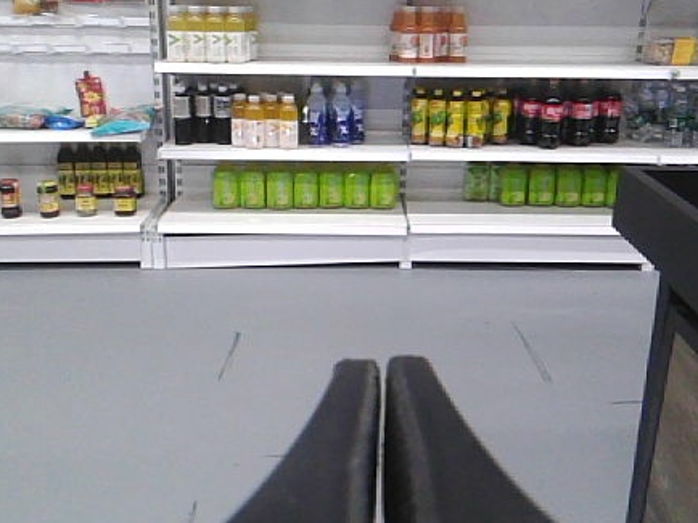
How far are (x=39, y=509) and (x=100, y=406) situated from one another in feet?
1.240

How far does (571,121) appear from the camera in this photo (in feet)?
9.184

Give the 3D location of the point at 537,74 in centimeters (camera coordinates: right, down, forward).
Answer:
(64.5, -63.9, 267.4)

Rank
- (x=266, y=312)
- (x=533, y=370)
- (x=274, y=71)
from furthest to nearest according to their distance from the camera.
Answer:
1. (x=274, y=71)
2. (x=266, y=312)
3. (x=533, y=370)

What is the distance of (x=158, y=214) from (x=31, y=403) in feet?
3.518

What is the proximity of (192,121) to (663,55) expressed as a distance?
5.511 feet

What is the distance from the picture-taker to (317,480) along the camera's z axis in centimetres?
8.4

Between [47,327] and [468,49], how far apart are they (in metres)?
1.723

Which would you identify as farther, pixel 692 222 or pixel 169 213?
pixel 169 213

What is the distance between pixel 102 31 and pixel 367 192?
1.126 meters

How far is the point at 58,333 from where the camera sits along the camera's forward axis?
2.327 m

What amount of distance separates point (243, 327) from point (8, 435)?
0.718 meters

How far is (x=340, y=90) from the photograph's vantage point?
8.965ft

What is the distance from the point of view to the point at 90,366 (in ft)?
7.024

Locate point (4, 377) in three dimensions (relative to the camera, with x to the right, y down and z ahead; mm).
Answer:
(-872, 291, 2083)

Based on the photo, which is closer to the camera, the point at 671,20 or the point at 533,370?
the point at 533,370

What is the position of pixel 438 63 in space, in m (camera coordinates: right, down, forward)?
(0.311, -0.695, 2.749)

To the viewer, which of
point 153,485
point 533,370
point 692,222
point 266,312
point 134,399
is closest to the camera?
point 692,222

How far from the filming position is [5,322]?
239.4cm

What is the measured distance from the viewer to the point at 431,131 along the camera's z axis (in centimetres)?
280.7

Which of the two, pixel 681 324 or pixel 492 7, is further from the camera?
pixel 492 7

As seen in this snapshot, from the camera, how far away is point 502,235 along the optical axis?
2.779m

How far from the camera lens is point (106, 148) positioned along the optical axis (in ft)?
9.819
